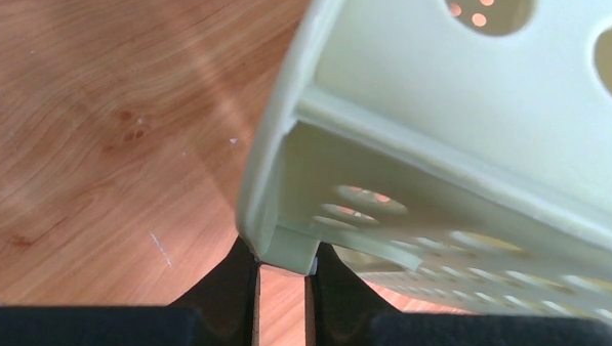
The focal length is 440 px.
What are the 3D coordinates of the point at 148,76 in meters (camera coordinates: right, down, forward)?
(-0.081, -0.050, 0.223)

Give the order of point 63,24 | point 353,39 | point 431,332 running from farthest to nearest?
point 63,24
point 353,39
point 431,332

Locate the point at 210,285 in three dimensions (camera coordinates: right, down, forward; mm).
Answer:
(-20, 23, 90)

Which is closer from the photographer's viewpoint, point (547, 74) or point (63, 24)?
point (547, 74)

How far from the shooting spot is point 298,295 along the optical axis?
278 mm

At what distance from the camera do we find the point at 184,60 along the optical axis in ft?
0.76

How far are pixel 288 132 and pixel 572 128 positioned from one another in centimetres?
4.0

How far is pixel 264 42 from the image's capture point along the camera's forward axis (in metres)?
0.25

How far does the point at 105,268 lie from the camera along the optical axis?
0.22 m

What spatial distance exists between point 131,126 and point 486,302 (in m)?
0.18

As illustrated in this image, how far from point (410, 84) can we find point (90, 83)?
19.5cm

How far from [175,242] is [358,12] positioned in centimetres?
20.3

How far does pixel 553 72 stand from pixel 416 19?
0.02 m

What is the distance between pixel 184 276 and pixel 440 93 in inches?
8.37

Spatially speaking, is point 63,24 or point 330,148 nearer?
point 330,148

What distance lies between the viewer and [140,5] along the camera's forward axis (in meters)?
0.22

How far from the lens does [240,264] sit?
103mm

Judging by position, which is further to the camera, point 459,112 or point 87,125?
point 87,125

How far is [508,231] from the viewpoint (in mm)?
71

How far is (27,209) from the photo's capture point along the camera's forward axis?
20.5 cm

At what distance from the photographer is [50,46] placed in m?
0.20

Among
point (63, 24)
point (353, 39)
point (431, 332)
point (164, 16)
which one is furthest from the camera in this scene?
point (164, 16)

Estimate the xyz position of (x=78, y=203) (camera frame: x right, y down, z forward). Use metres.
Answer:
(-0.113, 0.015, 0.215)
